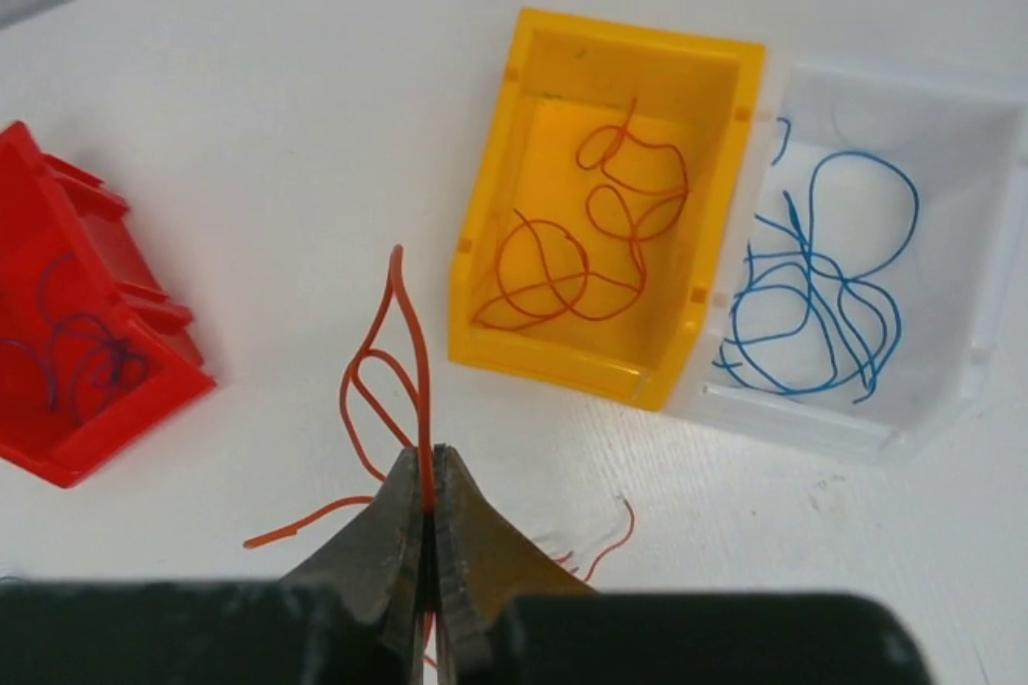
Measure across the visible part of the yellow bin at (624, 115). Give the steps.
Actual size ≈ 11.9 cm
Opposite edges: (479, 170), (723, 231)
Size in the image = √((723 − 479)² + (231 − 170)²) = 252 px
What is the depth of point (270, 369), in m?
0.426
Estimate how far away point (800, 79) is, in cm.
31.5
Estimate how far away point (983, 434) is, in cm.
35.9
